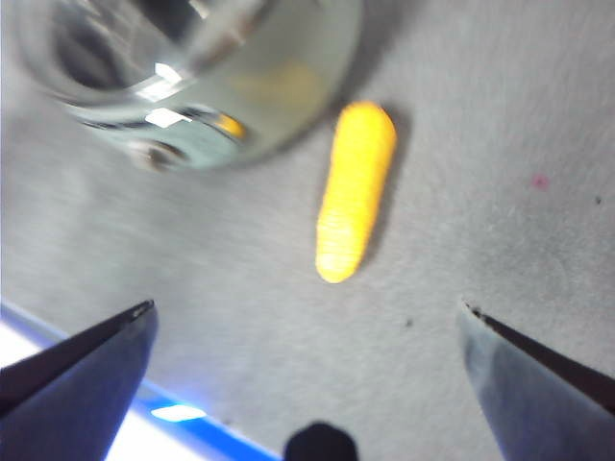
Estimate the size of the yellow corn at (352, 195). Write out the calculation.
True size: about 13.3 cm
Edges: (334, 282), (373, 104)
Size in pixels = sqrt((373 - 334)^2 + (282 - 104)^2) = 182 px
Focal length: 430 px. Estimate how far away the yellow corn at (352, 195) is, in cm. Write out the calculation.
Distance = focal length * true size / size in pixels = 430 * 13.3 / 182 = 31.4 cm
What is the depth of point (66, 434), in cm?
7.7
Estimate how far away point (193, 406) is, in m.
0.354
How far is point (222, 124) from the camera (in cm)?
28.9
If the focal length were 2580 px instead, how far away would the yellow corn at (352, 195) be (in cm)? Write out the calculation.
Distance = focal length * true size / size in pixels = 2580 * 13.3 / 182 = 188.5 cm
